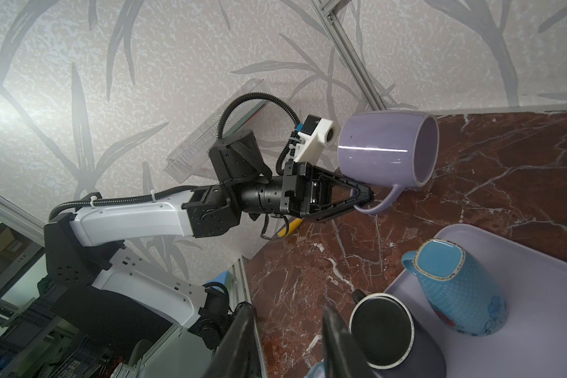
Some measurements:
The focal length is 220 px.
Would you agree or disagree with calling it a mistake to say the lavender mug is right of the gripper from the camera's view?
disagree
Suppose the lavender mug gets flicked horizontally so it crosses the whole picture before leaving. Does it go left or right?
left
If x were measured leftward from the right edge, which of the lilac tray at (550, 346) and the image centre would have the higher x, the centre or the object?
the centre
